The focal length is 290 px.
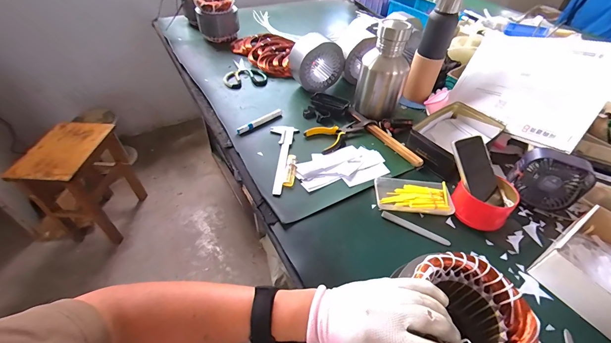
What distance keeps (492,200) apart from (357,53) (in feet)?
1.771

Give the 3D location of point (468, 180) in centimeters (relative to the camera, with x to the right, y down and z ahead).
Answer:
(32.0, 1.8, 57.0)

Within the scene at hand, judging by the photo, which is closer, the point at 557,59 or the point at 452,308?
the point at 452,308

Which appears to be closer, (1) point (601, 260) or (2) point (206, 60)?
(1) point (601, 260)

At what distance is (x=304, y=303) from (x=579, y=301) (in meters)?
0.441

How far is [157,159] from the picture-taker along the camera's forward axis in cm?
169.4

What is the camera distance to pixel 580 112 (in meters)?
0.625

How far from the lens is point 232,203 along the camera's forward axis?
58.78 inches

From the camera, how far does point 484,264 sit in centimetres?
34.2

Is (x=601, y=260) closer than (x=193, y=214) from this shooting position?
Yes

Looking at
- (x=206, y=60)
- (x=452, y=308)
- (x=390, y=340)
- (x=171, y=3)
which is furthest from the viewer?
(x=171, y=3)

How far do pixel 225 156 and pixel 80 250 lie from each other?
1.185 meters

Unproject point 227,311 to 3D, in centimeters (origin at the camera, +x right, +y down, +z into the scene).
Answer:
(-9.0, 16.2, 33.6)

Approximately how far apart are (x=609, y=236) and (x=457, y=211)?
25.5 cm

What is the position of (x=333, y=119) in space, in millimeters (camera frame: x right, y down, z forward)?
(77, -140, 788)

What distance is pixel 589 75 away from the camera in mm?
629

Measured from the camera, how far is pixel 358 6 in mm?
1546

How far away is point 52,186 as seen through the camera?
3.716 ft

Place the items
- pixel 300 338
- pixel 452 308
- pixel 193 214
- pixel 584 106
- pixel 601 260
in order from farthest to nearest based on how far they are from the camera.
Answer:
pixel 193 214 > pixel 584 106 > pixel 601 260 > pixel 452 308 > pixel 300 338

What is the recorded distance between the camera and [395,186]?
621 millimetres

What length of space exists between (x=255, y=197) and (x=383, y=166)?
29.6cm

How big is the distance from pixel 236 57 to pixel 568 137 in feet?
3.154

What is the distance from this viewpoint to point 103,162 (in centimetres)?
125.7
